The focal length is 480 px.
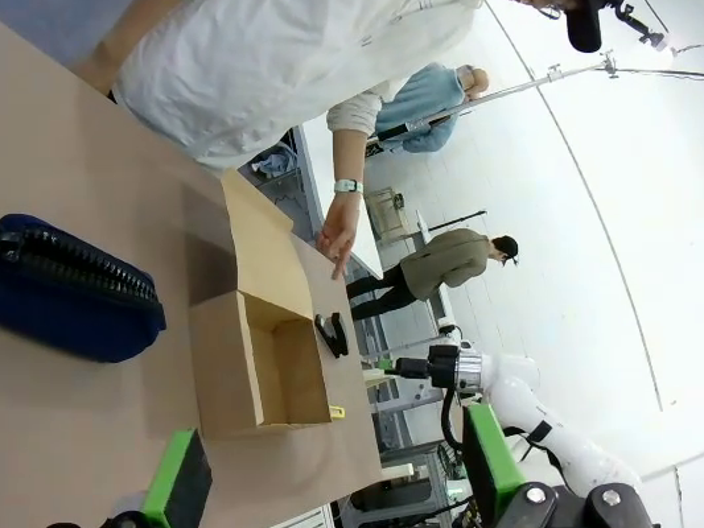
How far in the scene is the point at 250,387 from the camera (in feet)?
1.86

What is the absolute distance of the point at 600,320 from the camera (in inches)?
149.78

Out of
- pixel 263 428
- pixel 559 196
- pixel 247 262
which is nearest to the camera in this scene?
pixel 263 428

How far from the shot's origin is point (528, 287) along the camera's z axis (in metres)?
4.14

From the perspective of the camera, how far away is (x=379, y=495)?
102.40 inches

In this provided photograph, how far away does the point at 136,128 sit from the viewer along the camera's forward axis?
24.88 inches

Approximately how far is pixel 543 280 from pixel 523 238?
444 mm

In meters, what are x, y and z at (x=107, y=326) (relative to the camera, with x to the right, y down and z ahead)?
(-0.230, 0.057, 0.407)

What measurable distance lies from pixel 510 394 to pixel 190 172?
743mm

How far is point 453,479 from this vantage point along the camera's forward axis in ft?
8.11

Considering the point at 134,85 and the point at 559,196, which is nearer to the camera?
the point at 134,85

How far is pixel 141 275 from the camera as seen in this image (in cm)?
42.8

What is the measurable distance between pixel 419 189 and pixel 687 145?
2843 mm

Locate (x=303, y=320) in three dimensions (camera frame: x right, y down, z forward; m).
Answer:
(-0.084, 0.097, 0.818)

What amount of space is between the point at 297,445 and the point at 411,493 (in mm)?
2039

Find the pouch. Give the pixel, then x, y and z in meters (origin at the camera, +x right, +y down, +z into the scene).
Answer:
(54, 291), at (-0.245, 0.020, 0.342)

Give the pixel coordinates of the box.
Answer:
(260,364)

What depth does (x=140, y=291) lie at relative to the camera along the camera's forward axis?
0.41 meters

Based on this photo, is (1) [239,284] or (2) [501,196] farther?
(2) [501,196]
